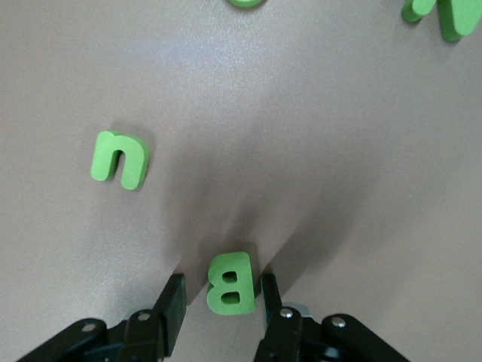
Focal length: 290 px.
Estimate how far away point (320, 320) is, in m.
0.159
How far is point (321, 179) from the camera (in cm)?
14.3
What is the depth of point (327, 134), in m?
0.138
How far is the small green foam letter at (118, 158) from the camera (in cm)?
12.7
